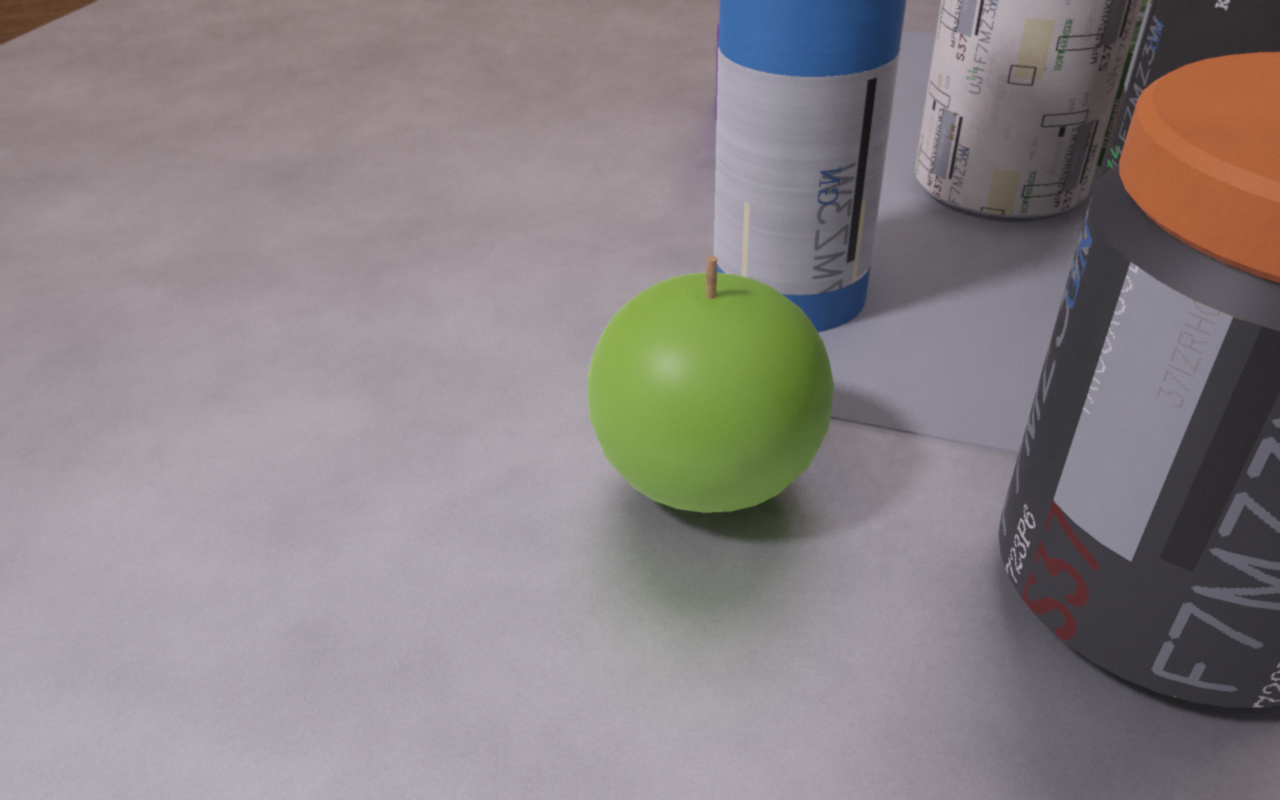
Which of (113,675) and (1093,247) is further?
(113,675)

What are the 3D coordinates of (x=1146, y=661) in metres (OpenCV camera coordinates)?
(0.102, 0.053, 0.196)

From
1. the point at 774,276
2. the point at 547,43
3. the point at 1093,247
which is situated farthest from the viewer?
the point at 547,43

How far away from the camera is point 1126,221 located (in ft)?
0.557

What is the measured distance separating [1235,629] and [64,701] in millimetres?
240

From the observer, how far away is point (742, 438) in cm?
21.8

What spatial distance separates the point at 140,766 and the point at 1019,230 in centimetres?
32.3

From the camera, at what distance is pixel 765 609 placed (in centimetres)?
22.7

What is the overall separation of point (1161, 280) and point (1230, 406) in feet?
0.076

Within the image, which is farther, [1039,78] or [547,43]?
[547,43]

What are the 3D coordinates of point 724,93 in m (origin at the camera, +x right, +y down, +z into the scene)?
(0.024, -0.089, 0.281)

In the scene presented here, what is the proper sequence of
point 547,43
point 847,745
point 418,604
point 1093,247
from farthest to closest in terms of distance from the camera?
point 547,43
point 418,604
point 847,745
point 1093,247

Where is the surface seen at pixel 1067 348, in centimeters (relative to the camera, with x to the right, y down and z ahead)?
(8.3, -1.0, 18.9)

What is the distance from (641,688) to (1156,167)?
14.1 centimetres

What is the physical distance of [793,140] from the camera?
0.894ft

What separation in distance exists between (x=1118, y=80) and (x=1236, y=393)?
0.749 feet

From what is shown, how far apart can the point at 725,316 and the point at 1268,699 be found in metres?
0.135

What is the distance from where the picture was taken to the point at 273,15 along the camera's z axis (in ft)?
1.966

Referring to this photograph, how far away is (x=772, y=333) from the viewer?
222 mm

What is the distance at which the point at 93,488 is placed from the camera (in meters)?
0.266

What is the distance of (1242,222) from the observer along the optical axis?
14.7cm

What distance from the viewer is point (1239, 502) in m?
0.166

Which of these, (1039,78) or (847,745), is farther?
(1039,78)
